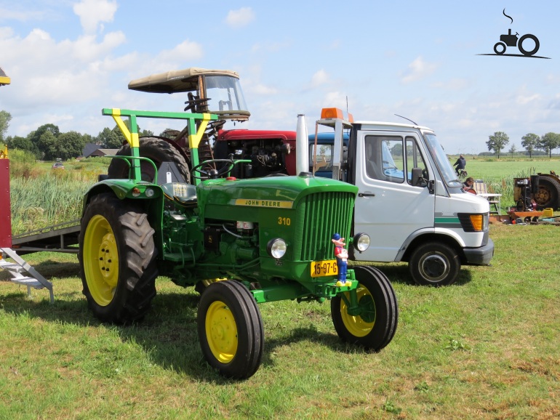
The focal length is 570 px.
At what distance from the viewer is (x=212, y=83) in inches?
408

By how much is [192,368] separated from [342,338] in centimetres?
141

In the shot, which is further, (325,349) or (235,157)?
(235,157)

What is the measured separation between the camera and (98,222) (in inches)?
230

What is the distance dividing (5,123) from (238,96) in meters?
43.8

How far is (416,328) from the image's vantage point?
5.43m

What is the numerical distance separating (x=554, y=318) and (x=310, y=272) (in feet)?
9.74

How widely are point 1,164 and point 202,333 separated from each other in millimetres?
3475

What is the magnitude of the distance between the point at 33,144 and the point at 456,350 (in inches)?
2852

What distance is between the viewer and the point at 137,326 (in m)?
5.38

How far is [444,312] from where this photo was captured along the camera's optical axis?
19.8ft

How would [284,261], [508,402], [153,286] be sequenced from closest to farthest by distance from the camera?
1. [508,402]
2. [284,261]
3. [153,286]

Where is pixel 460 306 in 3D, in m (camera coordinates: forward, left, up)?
(6.32, -1.99, -1.07)

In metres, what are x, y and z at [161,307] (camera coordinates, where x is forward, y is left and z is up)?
(6.14, 1.28, -1.04)

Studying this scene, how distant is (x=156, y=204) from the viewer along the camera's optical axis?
18.2ft

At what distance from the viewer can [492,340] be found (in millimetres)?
5113

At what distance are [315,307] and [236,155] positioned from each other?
472 centimetres

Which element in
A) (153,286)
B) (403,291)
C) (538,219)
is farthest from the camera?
(538,219)

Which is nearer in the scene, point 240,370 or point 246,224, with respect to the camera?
point 240,370

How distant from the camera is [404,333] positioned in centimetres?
527

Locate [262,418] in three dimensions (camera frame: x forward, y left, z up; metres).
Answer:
(3.48, 0.11, -1.28)

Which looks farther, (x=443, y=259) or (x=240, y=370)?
(x=443, y=259)

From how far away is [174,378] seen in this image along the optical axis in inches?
161
